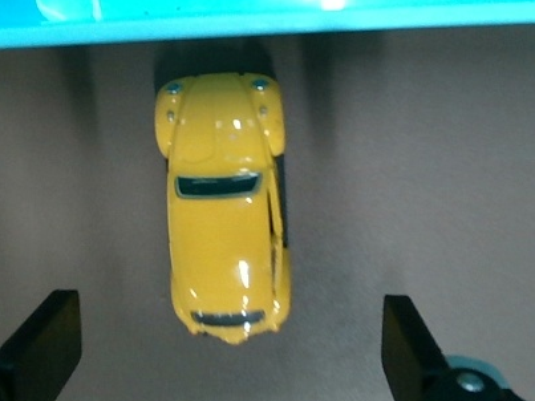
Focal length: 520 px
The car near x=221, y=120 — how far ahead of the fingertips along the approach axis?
About 3cm along the axis.
